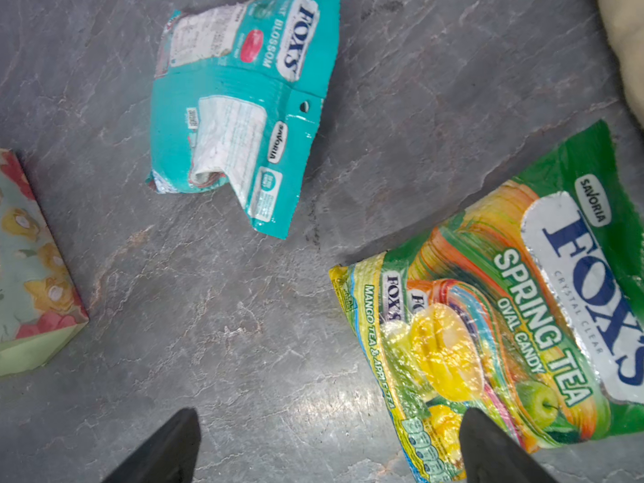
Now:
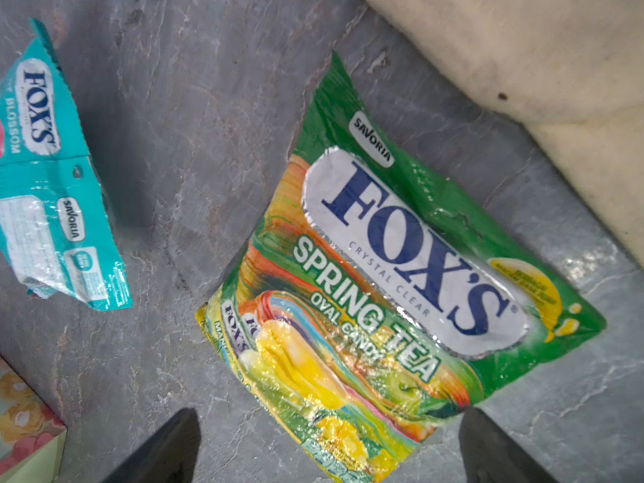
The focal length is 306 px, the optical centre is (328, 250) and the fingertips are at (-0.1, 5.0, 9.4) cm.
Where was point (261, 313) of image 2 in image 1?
[434, 295]
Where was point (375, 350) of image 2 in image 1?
[538, 364]
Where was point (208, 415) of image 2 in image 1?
[273, 364]
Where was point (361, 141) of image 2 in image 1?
[581, 197]
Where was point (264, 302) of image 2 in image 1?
[443, 287]
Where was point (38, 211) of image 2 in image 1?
[260, 123]
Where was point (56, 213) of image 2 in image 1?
[270, 131]
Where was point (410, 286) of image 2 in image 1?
[594, 325]
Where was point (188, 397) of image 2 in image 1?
[260, 340]
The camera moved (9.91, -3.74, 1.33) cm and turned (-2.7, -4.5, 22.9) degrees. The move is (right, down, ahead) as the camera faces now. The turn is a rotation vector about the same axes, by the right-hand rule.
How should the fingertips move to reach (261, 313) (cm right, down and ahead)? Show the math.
Match in image 1: (434, 295)
Lens distortion: small
Corrected for the turn = (434, 295) rotated by (2.7, 4.5, -22.9) degrees = (468, 231)
Shift in x = 468 - 261 = 207 px
Pixels from centre = 468 - 328 = 140 px
Depth = (focal length * move right - pixels from centre * move ahead) / shift = (306 * 9.91 - 140 * 1.33) / 207 = (3032.46 - 186.2) / 207 = 2846.26 / 207 = 13.8 cm
Right of the camera ≈ -3.0 cm
Down from the camera ≈ 2.6 cm
From the fingertips = (right, down, depth) - fingertips = (-3.0, 2.6, 13.8) - (-0.1, 5.0, 9.4) = (-2.9, -2.4, 4.4) cm
If I closed now, would that point be between the fingertips? no
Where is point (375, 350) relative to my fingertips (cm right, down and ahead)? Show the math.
Match in image 1: (538, 364)
Lens distortion: small
Corrected for the turn = (538, 364) rotated by (2.7, 4.5, -22.9) degrees = (600, 255)
Shift in x = 600 - 375 = 225 px
Pixels from centre = 600 - 328 = 272 px
Depth = (focal length * move right - pixels from centre * move ahead) / shift = (306 * 9.91 - 272 * 1.33) / 225 = (3032.46 - 361.76) / 225 = 2670.7 / 225 = 11.9 cm
Right of the camera ≈ 1.8 cm
Down from the camera ≈ 3.6 cm
From the fingertips = (right, down, depth) - fingertips = (1.8, 3.6, 11.9) - (-0.1, 5.0, 9.4) = (1.9, -1.4, 2.5) cm
If I closed now, would that point be between the fingertips? no
